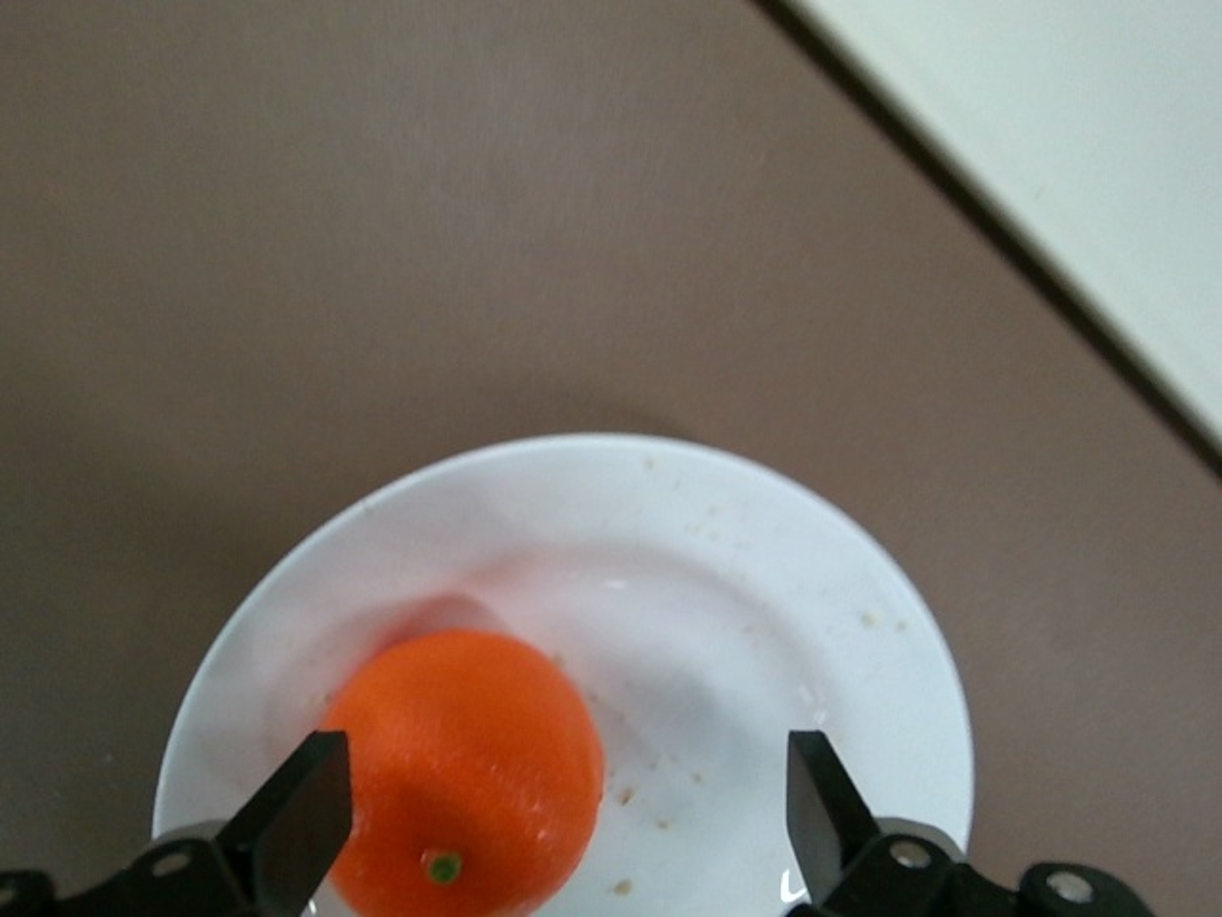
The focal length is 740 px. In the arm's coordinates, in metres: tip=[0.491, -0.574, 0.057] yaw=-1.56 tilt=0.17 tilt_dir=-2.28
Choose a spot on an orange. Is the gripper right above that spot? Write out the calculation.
Orange: pixel (472, 736)
Where the gripper would land: (568, 727)
Offset right in the image ≈ -0.022 m
Offset up in the image ≈ 0.005 m
Image right, in the arm's axes = (cos(yaw), sin(yaw)) = (cos(-1.56), sin(-1.56)) = (0.011, -1.000)
Image up, in the arm's axes = (-sin(yaw), cos(yaw)) = (1.000, 0.011)
Move = offset right × image right + offset up × image up = -0.022 × (0.011, -1.000) + 0.005 × (1.000, 0.011) = (0.005, 0.022) m
New position = tip + move = (0.491, -0.574) + (0.005, 0.022) = (0.496, -0.552) m
Length of the move = √(0.005² + 0.022²) = 0.023 m
Lined up (within 0.02 m)? 0.023 ≥ 0.02, so no
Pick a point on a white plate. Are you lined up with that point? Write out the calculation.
White plate: pixel (722, 616)
Where the gripper would land: (568, 727)
Offset right in the image ≈ 0.047 m
Offset up in the image ≈ 0.008 m
Image right, in the arm's axes = (cos(yaw), sin(yaw)) = (cos(-1.56), sin(-1.56)) = (0.011, -1.000)
Image up, in the arm's axes = (-sin(yaw), cos(yaw)) = (1.000, 0.011)
Move = offset right × image right + offset up × image up = 0.047 × (0.011, -1.000) + 0.008 × (1.000, 0.011) = (0.009, -0.047) m
New position = tip + move = (0.491, -0.574) + (0.009, -0.047) = (0.500, -0.621) m
Length of the move = √(0.009² + (-0.047)²) = 0.048 m
Lined up (within 0.02 m)? 0.048 ≥ 0.02, so no
